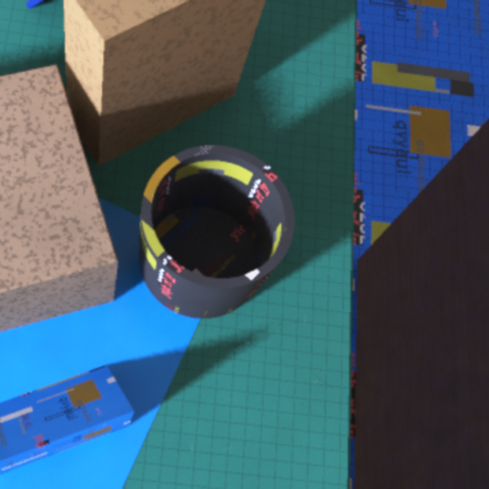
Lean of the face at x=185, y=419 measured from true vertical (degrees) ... 90
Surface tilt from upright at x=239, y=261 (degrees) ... 90
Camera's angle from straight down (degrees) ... 23
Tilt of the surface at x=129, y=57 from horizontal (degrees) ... 90
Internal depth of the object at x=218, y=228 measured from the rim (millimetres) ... 63
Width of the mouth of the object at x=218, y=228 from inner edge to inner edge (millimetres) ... 68
